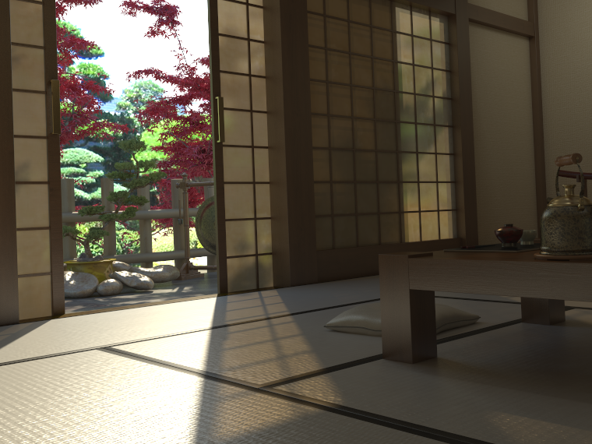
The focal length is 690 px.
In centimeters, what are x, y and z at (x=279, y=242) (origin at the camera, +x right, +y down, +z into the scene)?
(-11, 14, 482)

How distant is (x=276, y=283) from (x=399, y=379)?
2872 millimetres

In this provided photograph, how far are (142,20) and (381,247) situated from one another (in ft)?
23.3

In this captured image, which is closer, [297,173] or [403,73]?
[297,173]

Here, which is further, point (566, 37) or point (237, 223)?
point (566, 37)

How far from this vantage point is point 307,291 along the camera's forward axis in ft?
14.4

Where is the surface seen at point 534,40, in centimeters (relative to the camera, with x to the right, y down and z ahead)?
(246, -187, 694)

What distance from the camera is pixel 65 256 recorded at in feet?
21.7

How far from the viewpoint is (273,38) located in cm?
479

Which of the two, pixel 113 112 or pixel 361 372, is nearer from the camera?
pixel 361 372

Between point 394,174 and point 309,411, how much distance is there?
13.2 ft

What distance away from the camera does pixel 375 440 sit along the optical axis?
151 centimetres

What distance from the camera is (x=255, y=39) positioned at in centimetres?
484

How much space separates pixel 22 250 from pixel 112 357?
59.4 inches

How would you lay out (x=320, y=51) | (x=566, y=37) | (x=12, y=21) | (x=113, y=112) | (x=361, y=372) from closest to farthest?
(x=361, y=372) < (x=12, y=21) < (x=320, y=51) < (x=566, y=37) < (x=113, y=112)

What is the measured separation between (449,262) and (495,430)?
0.65m

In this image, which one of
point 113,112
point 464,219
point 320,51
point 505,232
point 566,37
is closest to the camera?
point 505,232

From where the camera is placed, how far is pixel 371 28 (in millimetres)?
5451

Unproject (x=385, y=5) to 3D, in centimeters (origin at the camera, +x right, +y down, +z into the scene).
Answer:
(73, -178, 557)

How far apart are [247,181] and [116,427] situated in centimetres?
315

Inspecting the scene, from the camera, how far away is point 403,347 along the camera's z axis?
2.25 metres

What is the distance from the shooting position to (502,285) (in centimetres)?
195

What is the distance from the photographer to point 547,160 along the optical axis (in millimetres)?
6967
